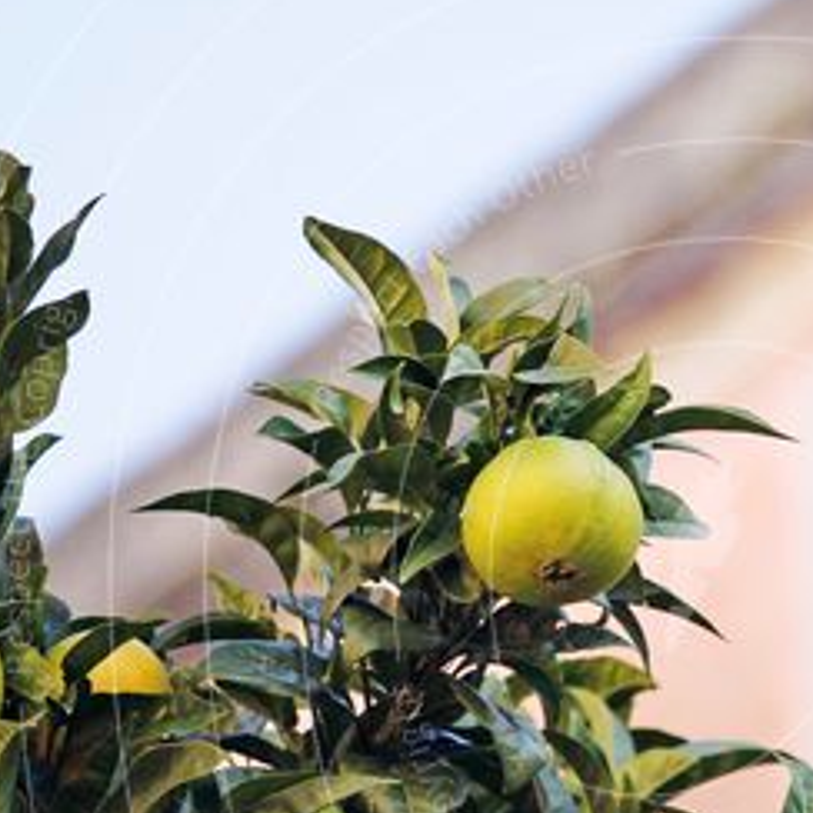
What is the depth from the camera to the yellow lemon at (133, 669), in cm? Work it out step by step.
Edge pixels: (86, 675), (169, 675)
Real size across the line of sight ~ 6.0 cm
Size in the image = 169 - 86 = 83 px
Focal length ~ 3500 px
Depth = focal length * real size / size in the image = 3500 * 6.0 / 83 = 253.0 cm
